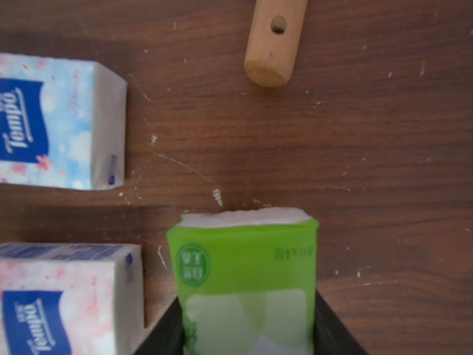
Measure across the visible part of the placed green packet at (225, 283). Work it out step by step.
Physical span ~ 4.6 cm
Opposite edges: (176, 283), (315, 283)
Span in the image = 315 - 176 = 139 px
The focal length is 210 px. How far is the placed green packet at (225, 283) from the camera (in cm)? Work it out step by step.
Depth = focal length * physical span / span in the image = 210 * 4.6 / 139 = 6.9 cm
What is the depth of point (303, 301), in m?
0.068
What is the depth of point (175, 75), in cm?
11.2
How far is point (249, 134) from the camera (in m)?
0.112
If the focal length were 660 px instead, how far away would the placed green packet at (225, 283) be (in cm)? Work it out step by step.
Depth = focal length * physical span / span in the image = 660 * 4.6 / 139 = 21.8 cm
